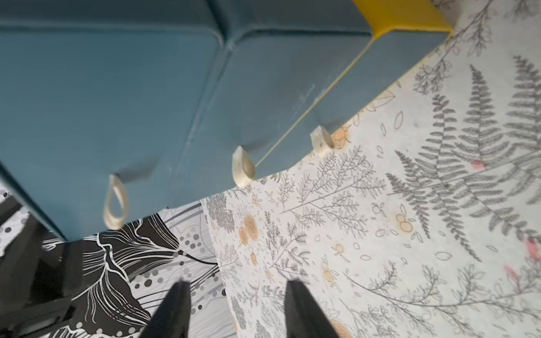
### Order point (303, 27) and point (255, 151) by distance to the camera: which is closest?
Of the two, point (303, 27) and point (255, 151), the one nearest the camera is point (303, 27).

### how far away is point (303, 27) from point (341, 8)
The Euclidean distance from point (341, 8) to point (303, 27) measures 3.1 cm.

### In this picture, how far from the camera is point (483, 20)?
Measured from the camera, point (483, 20) is 15.2 cm away.

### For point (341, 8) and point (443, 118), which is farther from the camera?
From the camera's viewpoint, the farther of point (341, 8) and point (443, 118) is point (443, 118).

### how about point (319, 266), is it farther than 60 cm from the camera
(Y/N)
N.

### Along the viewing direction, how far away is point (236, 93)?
The range from the camera to point (236, 93) is 10.3 cm.

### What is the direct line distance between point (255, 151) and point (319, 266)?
The distance from point (255, 151) to point (319, 266) is 18.0 cm.

